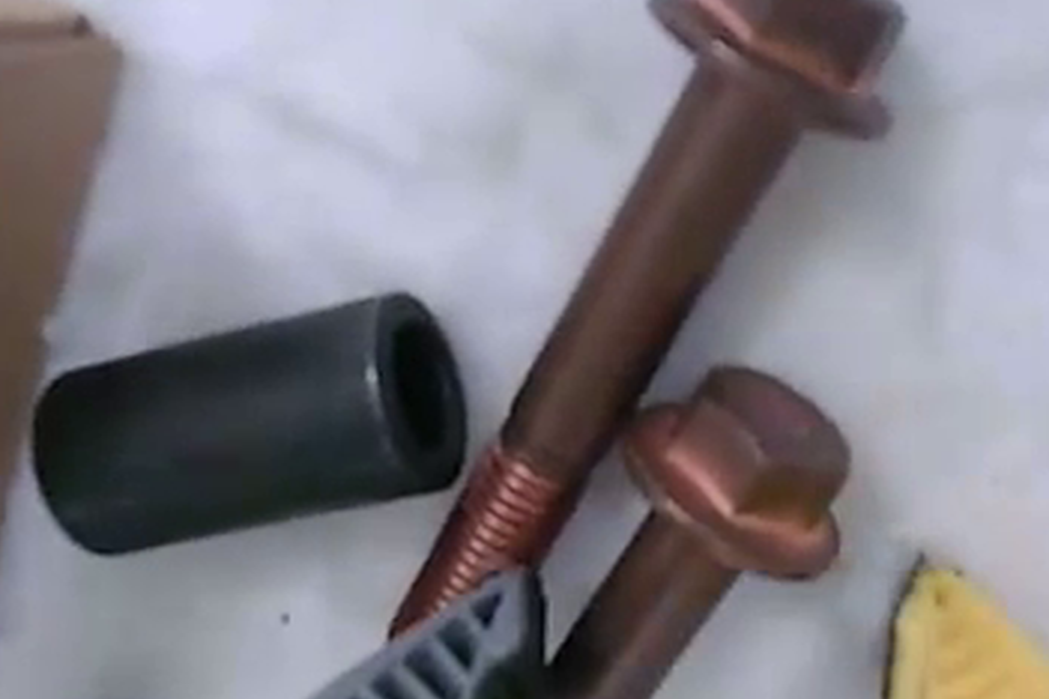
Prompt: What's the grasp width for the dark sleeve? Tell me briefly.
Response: roughly 0.7 inches

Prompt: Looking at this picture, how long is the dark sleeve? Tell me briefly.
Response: Maybe 1.6 inches.

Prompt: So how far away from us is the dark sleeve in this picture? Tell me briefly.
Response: Looks like 4.7 inches.

